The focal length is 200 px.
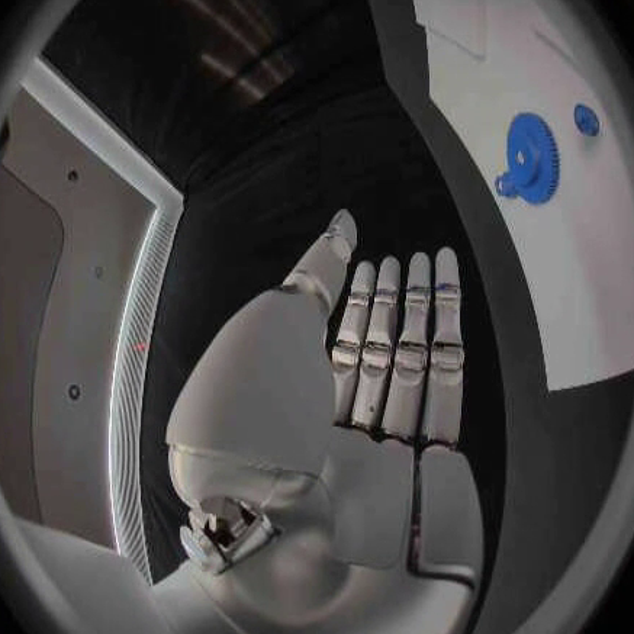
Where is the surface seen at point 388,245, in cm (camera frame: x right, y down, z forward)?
(26.1, -20.7, 67.0)

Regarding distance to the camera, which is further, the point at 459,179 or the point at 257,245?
the point at 257,245

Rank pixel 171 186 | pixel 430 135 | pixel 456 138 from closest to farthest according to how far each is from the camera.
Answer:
pixel 456 138 → pixel 430 135 → pixel 171 186

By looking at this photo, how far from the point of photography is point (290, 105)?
98.5 cm

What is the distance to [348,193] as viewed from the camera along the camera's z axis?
2.559ft

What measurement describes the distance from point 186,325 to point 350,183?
110.0 centimetres

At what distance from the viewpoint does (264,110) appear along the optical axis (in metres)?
1.005

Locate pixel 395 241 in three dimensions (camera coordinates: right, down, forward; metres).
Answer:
(0.288, -0.219, 0.662)

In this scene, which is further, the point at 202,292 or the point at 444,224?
the point at 202,292

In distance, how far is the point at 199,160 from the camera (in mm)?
1252

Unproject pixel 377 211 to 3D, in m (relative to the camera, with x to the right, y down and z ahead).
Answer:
(0.244, -0.335, 0.711)

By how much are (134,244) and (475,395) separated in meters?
2.038

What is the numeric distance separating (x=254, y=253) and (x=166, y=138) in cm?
124.3

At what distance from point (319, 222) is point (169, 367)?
1138mm

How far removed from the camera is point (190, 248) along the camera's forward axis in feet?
3.946

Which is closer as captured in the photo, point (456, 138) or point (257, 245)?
point (456, 138)

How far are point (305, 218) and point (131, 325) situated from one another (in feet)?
4.465

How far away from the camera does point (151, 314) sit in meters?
1.165

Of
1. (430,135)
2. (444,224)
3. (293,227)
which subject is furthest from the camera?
(293,227)

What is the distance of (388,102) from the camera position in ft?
2.631

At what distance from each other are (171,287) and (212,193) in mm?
664

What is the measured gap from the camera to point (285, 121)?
3.545ft

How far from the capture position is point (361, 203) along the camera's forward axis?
2.445 feet
